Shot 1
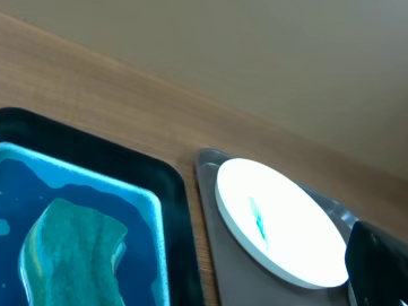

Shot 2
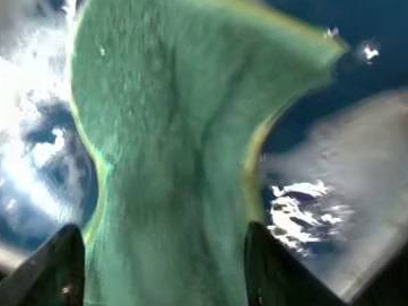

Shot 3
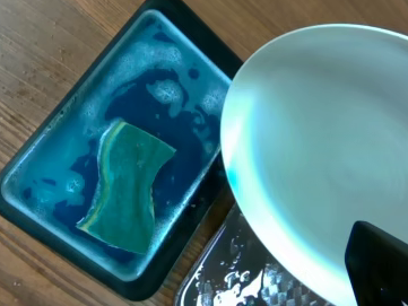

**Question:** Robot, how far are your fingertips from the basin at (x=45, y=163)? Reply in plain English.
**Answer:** About 0.282 metres straight-line.

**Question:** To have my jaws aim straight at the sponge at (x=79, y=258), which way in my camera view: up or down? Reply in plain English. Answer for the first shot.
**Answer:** Down, in the image.

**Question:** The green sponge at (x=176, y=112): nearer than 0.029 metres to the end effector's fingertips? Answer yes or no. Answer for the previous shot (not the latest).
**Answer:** No.

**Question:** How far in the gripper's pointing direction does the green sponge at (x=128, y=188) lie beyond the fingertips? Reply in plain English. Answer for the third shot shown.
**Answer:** About 0.235 metres along the axis.

